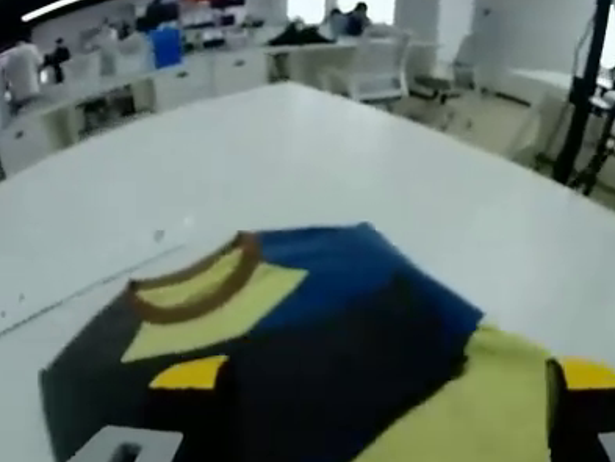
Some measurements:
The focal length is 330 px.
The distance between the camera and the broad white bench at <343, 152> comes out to 48.0 cm.
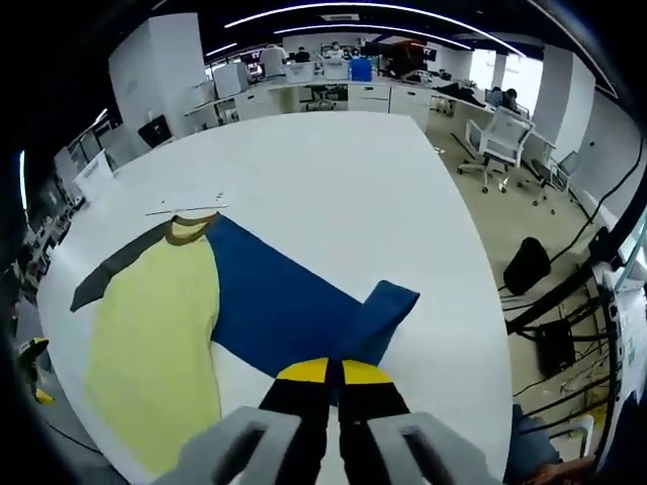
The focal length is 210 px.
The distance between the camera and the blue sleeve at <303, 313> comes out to 23.1 cm.
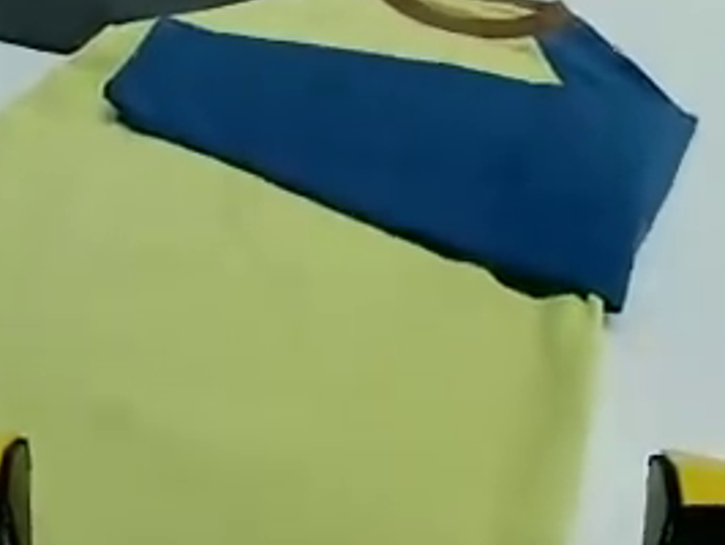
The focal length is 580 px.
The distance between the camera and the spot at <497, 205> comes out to 25.4 cm.
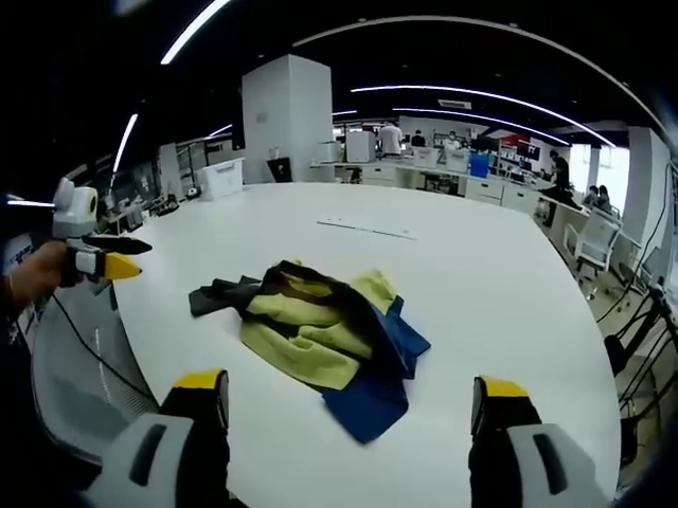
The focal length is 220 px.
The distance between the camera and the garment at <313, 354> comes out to 22.0 cm.
